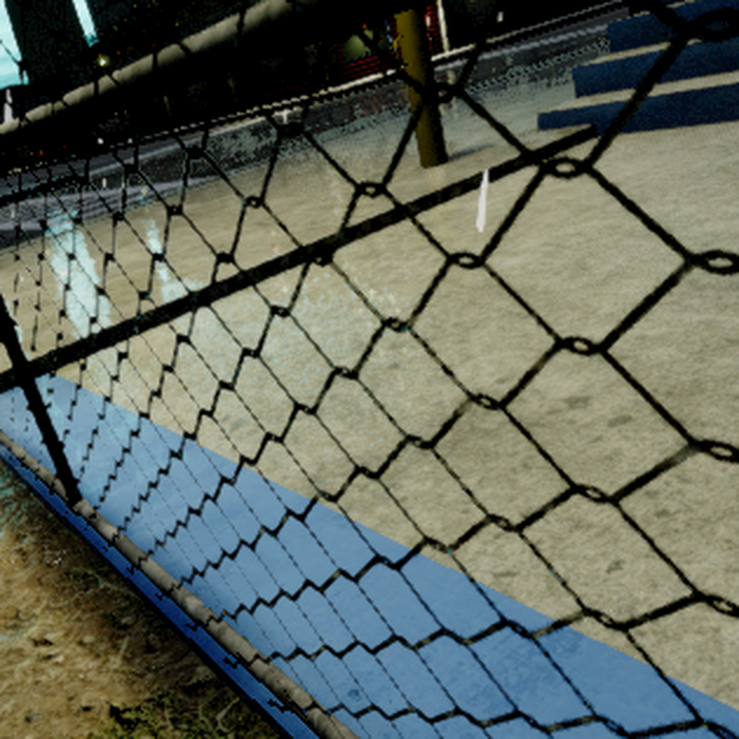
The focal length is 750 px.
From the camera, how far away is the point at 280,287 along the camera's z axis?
4139 millimetres

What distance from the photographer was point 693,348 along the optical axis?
238cm

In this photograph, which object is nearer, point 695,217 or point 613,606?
point 613,606

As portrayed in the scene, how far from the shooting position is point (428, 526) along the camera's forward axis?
5.81 feet

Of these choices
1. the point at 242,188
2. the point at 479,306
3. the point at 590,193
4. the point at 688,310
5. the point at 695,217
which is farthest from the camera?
the point at 242,188

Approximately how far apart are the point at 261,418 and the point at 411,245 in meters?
2.09

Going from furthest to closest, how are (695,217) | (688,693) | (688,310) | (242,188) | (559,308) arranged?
(242,188)
(695,217)
(559,308)
(688,310)
(688,693)

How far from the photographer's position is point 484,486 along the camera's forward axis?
6.19 ft

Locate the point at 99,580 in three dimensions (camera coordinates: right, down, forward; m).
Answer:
(-0.72, 0.56, 1.87)

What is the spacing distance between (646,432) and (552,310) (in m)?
1.00

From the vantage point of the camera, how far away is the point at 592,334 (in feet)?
8.63

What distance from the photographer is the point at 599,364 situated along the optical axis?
240 centimetres

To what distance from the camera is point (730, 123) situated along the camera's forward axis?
17.8 feet

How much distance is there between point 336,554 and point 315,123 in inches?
751

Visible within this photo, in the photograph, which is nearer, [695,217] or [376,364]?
[376,364]

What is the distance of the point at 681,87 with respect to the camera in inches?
226

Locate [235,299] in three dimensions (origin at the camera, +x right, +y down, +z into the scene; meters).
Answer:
(-0.76, -0.38, 4.12)

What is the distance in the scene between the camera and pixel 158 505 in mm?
2100

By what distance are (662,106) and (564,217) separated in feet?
6.99

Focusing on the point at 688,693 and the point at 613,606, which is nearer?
the point at 688,693

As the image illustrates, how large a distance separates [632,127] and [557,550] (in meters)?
5.03

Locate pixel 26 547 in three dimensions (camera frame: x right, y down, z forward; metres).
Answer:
(-1.04, 0.54, 2.10)

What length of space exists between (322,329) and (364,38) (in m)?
2.77
